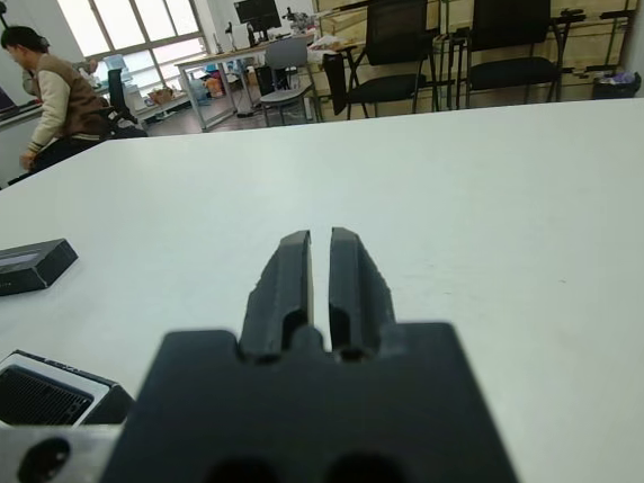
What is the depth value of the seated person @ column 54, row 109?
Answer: 207 cm
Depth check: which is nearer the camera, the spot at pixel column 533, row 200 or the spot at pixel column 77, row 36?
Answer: The spot at pixel column 533, row 200
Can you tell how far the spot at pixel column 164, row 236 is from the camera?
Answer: 38 cm
